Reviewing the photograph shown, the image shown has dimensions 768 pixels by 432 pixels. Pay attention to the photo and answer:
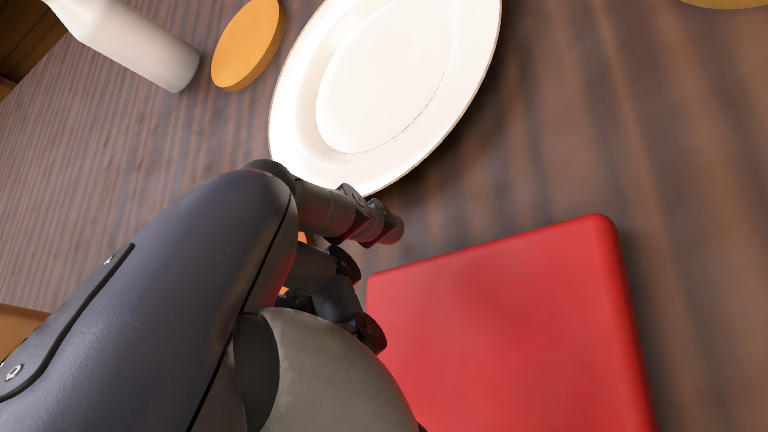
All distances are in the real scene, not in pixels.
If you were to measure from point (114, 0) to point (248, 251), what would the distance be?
0.456 meters

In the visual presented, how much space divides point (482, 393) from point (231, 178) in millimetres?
134

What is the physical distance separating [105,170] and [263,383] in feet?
1.887

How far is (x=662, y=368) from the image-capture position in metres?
0.190

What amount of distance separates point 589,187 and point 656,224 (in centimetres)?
3.2

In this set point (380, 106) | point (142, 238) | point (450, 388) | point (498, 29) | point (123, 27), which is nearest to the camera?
point (142, 238)

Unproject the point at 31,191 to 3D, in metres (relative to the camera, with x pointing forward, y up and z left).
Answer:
(0.735, 0.033, 0.475)

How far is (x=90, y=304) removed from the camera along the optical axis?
3.60 inches

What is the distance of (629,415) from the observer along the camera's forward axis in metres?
0.176

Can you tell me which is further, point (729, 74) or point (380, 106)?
point (380, 106)

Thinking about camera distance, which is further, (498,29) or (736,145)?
(498,29)

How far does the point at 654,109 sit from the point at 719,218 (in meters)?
0.054

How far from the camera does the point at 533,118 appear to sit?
0.855 feet

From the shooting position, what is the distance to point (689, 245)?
0.650 ft

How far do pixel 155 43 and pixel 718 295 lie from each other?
0.478m

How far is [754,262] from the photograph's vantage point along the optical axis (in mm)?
184

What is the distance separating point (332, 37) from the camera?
0.377 metres

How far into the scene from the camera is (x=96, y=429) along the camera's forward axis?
0.232 feet

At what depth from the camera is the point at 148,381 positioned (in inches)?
3.06

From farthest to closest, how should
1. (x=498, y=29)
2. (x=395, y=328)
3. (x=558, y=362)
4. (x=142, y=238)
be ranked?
(x=498, y=29) > (x=395, y=328) > (x=558, y=362) > (x=142, y=238)

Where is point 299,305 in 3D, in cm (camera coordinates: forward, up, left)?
(18.5, -3.0, 2.9)

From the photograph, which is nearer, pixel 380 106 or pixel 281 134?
pixel 380 106

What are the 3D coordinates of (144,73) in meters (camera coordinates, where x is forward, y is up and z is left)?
(0.505, 0.132, 0.222)
